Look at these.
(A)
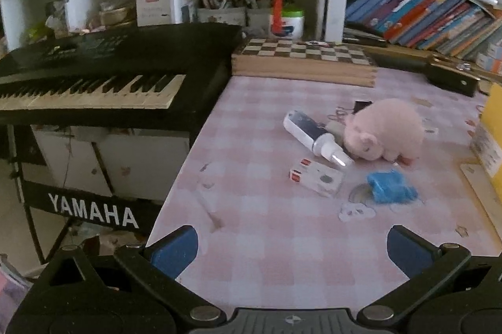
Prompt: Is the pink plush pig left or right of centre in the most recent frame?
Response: right

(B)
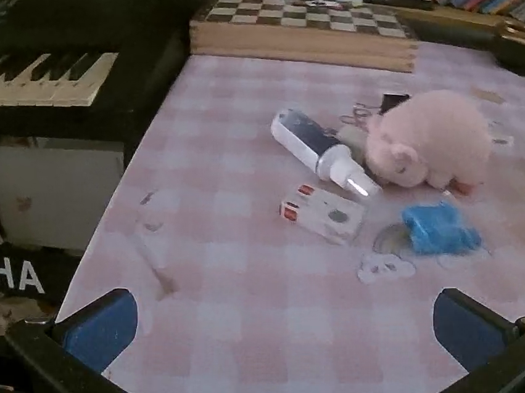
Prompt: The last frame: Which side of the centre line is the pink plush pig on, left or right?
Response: right

